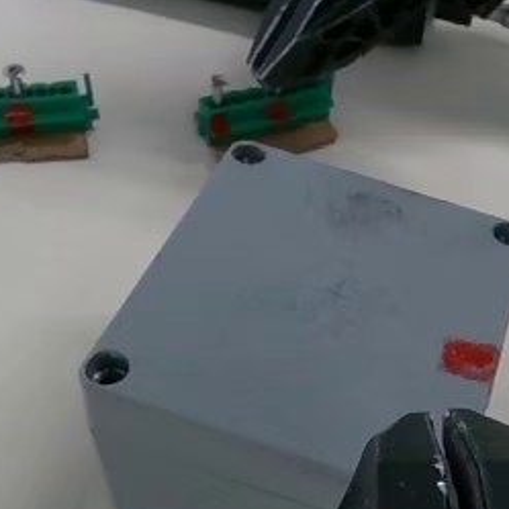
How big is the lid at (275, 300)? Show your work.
Physical span ≈ 7.1 cm
Edges: (155, 260), (494, 373)
Span in pixels = √((494 - 155)² + (373 - 260)²) = 357 px
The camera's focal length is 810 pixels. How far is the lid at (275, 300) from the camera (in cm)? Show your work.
Distance from the camera = focal length · physical span / span in pixels = 810 · 7.1 / 357 = 16.1 cm
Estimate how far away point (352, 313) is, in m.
0.160
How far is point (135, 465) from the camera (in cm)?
15.7
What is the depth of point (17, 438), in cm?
19.1
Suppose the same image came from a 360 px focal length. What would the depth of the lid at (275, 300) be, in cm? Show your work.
Distance from the camera = focal length · physical span / span in pixels = 360 · 7.1 / 357 = 7.2 cm
